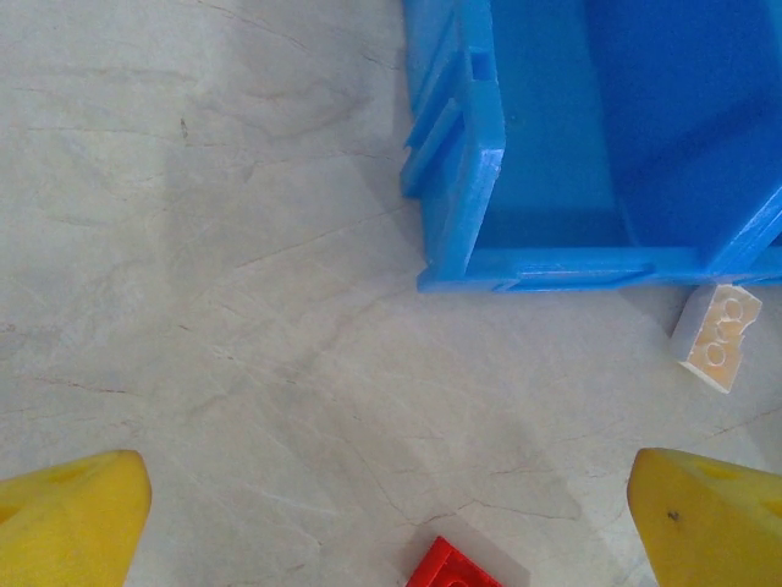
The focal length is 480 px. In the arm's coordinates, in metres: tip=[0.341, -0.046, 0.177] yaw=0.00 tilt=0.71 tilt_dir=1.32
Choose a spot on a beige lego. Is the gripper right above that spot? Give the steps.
Beige lego: pixel (721, 334)
Where the gripper would land: (319, 435)
Error right in the image ~ 0.229 m
Error up in the image ~ 0.054 m
Image right, in the arm's axes = (cos(yaw), sin(yaw)) = (cos(0.00), sin(0.00)) = (1.000, 0.000)
Image up, in the arm's axes = (-sin(yaw), cos(yaw)) = (0.000, 1.000)
Move = error right * image right + error up * image up = 0.229 * (1.000, 0.000) + 0.054 * (0.000, 1.000) = (0.229, 0.054) m
Goal = tip + move = (0.341, -0.046) + (0.229, 0.054) = (0.570, 0.008) m
Length of the move = sqrt(0.229**2 + 0.054**2) = 0.235 m
Lined up (within 0.02 m)? 0.235 >= 0.02, so no
